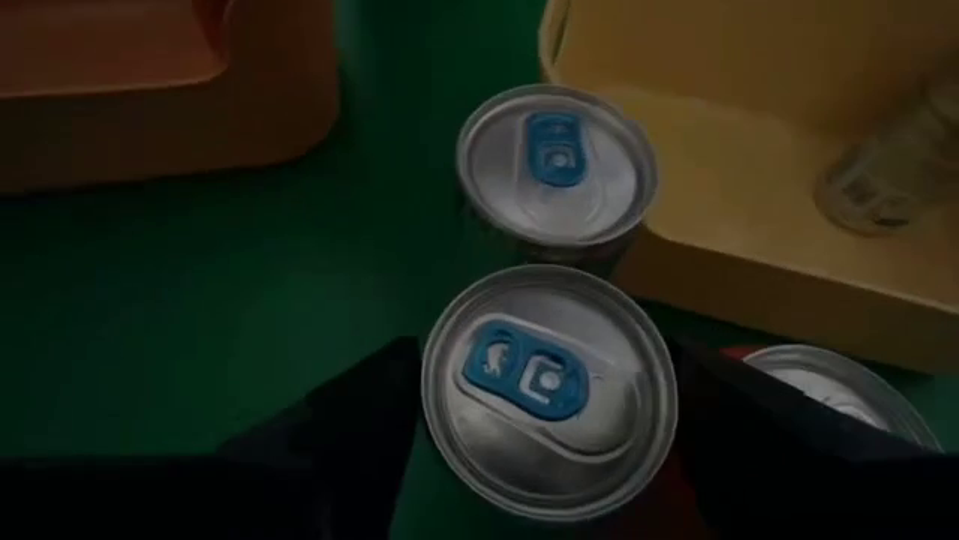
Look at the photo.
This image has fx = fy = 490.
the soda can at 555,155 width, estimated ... 2.0 inches
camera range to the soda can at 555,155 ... 5.0 inches
